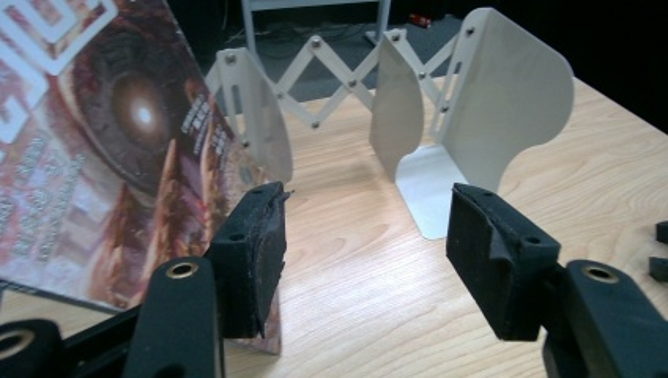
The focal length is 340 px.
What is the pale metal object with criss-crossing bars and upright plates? It is an expandable book rack.
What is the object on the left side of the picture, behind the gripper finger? It is a book or magazine with an illustrated cover.
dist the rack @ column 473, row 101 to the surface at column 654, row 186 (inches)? About 10.4 inches apart.
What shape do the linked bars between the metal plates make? They make a zigzag of crossing X shapes.
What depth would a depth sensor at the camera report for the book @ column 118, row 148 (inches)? Roughly 7.3 inches.
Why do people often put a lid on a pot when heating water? A lid keeps the heat in, so the water boils faster.
